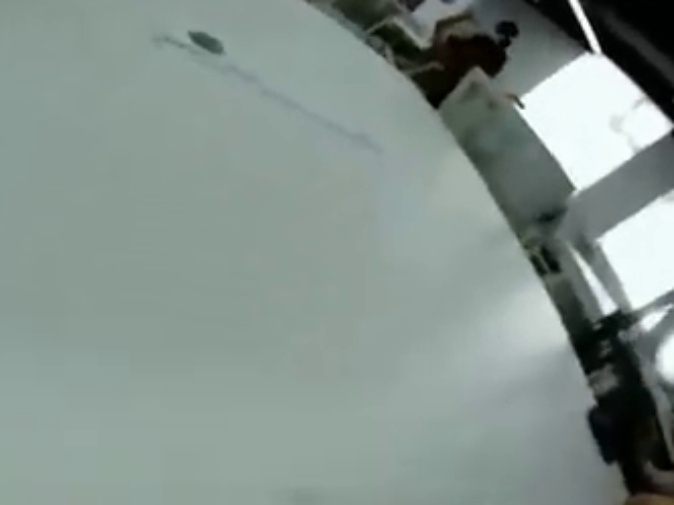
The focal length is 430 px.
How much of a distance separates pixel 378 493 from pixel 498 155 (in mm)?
958

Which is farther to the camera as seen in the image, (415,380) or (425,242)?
(425,242)

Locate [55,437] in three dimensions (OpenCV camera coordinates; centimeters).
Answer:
(-8.9, 5.3, 10.4)

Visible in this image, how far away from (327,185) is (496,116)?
83.9cm

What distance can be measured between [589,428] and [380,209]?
45.6 centimetres

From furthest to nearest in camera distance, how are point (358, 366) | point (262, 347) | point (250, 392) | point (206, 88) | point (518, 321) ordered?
point (518, 321) → point (206, 88) → point (358, 366) → point (262, 347) → point (250, 392)

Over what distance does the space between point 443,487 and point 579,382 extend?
50.9 centimetres

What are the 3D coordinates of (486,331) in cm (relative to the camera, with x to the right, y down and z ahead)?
(14.6, 7.4, 39.7)

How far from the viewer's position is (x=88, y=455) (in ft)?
0.35

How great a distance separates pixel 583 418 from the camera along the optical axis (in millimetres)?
510

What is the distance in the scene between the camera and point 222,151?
265mm

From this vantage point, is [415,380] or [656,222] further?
[656,222]

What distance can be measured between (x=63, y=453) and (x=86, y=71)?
8.71 inches

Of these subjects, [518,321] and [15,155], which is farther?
[518,321]

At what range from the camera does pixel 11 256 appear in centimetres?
12.7

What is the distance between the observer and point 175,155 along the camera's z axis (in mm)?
230

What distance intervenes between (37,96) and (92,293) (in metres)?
0.13

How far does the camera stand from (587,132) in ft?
13.88

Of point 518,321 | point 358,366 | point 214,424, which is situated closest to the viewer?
point 214,424

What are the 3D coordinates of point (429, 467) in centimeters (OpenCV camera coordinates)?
(5.3, 12.0, 21.8)

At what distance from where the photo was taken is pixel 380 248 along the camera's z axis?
0.34m

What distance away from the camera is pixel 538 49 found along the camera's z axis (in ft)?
15.49

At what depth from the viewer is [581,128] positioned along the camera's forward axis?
4291 millimetres
